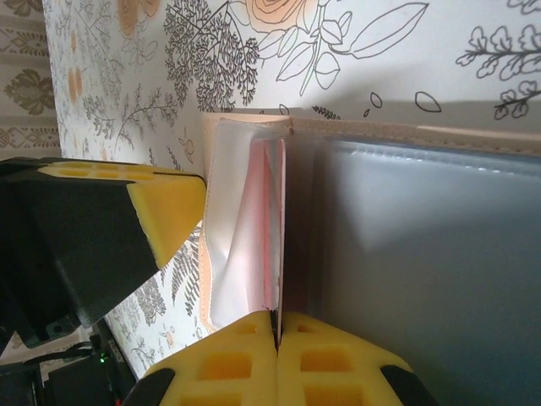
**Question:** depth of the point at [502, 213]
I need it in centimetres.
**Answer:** 6.4

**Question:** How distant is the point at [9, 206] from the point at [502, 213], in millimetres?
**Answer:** 136

